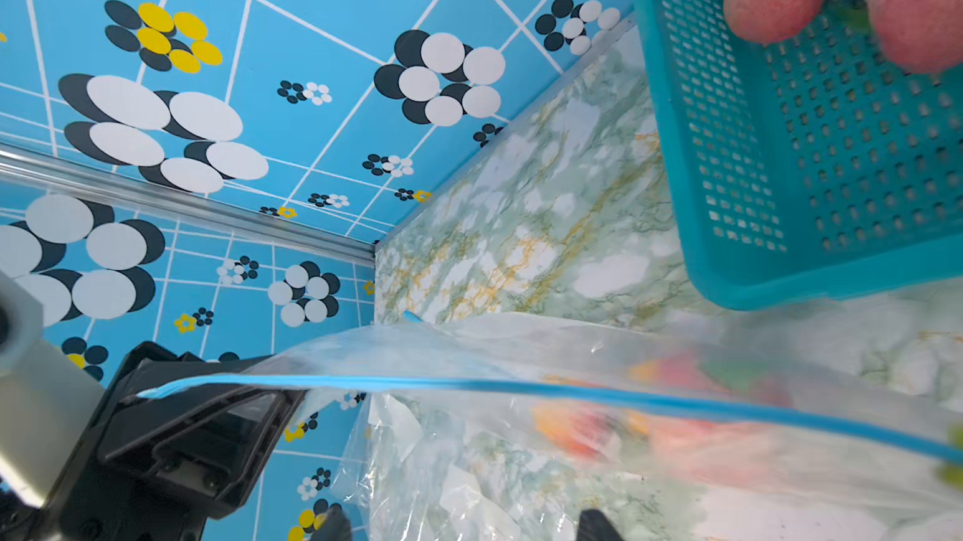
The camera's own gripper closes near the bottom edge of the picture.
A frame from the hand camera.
* **Image-frame vertical shift to point the fingers at the teal basket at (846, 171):** Up
* **the teal basket lateral displacement relative to the gripper:** Right 10.5 in
* **the teal basket forward separation from the gripper tips along the gripper's pointing direction:** 9.1 in
